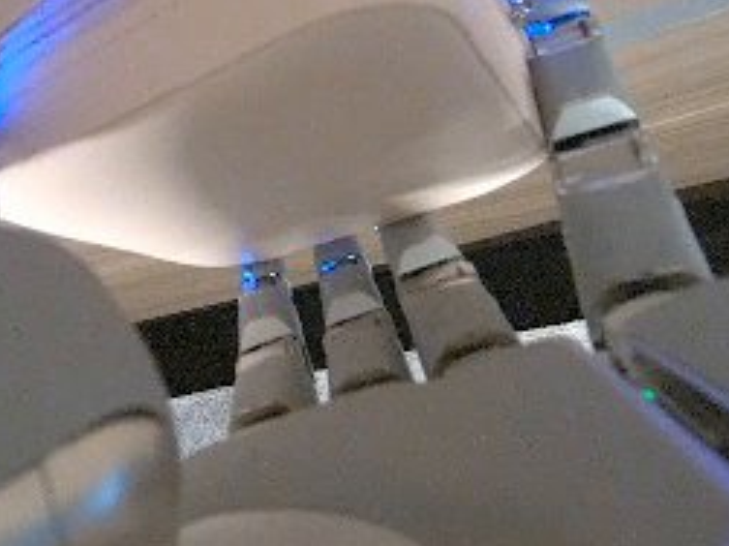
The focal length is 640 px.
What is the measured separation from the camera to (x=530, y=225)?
0.439 m

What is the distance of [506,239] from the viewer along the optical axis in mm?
460

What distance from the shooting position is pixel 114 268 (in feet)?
1.143

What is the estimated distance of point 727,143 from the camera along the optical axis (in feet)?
1.162
